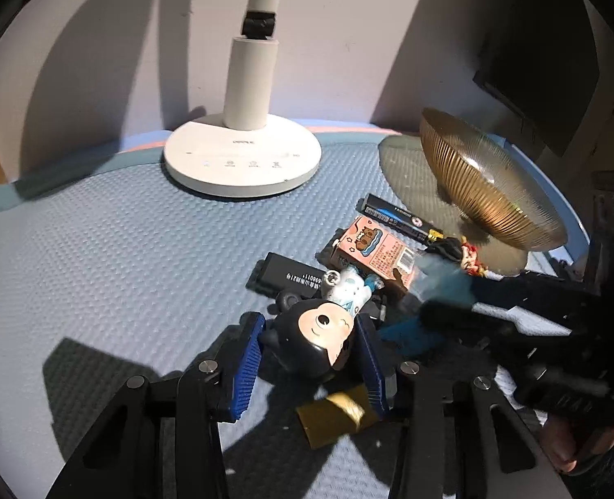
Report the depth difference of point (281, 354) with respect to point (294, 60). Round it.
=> -6 inches
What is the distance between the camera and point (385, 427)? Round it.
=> 4 inches
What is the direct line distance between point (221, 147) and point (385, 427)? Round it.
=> 10 inches
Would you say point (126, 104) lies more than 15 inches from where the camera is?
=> no
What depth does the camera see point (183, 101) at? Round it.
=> 10 inches
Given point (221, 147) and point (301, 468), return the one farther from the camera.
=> point (221, 147)
